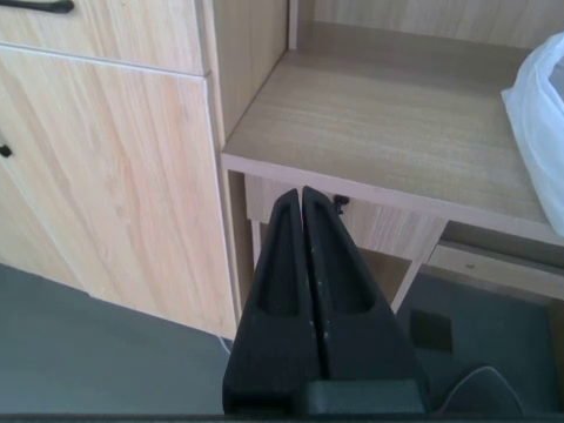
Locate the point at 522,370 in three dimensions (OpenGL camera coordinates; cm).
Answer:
(65.0, -43.2, -106.7)

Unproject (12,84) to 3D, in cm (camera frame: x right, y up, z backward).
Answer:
(-38.5, 18.3, -53.5)

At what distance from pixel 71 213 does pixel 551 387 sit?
1.248 meters

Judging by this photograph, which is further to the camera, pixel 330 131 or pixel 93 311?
pixel 93 311

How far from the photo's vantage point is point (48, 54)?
0.485 meters

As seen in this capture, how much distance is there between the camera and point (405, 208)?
509mm

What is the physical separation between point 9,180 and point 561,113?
87.3 centimetres

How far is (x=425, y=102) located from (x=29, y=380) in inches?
42.11

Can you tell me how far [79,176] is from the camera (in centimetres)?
64.3

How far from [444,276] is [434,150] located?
31.20 inches

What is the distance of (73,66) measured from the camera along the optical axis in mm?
486

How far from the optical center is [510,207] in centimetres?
49.1

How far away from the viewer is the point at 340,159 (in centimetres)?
53.2

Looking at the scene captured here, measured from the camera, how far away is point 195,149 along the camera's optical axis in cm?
53.8

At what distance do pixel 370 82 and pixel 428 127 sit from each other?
13.6 cm

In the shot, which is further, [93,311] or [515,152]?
[93,311]

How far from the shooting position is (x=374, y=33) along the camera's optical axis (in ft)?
2.542

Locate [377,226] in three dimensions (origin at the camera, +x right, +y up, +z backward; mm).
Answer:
(140, -22, -571)

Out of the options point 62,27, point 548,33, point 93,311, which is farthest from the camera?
point 93,311

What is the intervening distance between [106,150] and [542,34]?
789mm

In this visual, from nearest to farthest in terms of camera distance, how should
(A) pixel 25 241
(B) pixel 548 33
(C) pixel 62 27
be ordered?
(C) pixel 62 27
(B) pixel 548 33
(A) pixel 25 241

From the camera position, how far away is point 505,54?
736mm

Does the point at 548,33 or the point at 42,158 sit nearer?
the point at 42,158
